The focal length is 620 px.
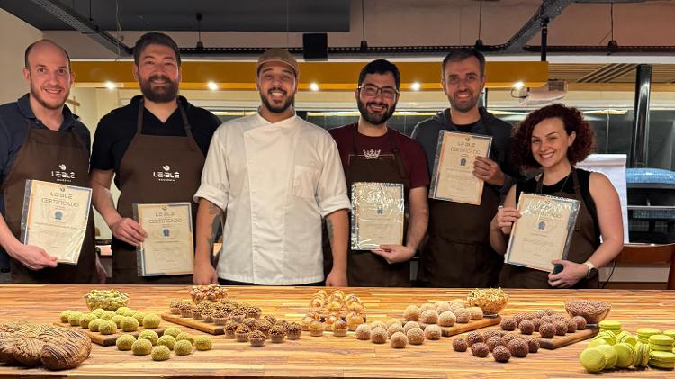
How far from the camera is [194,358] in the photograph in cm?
154

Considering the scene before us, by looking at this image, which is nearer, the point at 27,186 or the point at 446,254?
the point at 27,186

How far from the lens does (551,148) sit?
2.77m

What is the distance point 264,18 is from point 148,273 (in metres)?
4.72

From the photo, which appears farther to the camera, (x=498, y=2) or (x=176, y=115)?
(x=498, y=2)

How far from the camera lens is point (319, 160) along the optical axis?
2.83 m

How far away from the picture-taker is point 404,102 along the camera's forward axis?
29.8 feet

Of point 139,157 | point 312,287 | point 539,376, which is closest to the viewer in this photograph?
point 539,376

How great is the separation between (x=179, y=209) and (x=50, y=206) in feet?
1.79

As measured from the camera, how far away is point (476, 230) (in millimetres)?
3135

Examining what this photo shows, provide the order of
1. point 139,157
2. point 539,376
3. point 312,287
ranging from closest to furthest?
1. point 539,376
2. point 312,287
3. point 139,157

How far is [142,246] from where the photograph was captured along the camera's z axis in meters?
2.84

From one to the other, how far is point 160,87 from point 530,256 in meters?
1.91

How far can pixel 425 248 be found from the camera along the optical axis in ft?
10.8

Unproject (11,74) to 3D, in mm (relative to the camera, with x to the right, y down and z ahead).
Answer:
(-3385, -1195, 6414)

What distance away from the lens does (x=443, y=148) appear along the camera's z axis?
3121 millimetres

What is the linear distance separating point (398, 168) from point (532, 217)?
71 cm

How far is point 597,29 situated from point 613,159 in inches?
124

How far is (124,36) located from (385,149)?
5556mm

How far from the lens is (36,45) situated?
299 centimetres

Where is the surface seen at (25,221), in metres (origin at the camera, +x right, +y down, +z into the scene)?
(-1.35, 0.14, 2.68)

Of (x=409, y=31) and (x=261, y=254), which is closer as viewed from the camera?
(x=261, y=254)

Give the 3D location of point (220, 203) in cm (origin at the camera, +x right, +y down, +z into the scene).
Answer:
(-52, 6, 275)
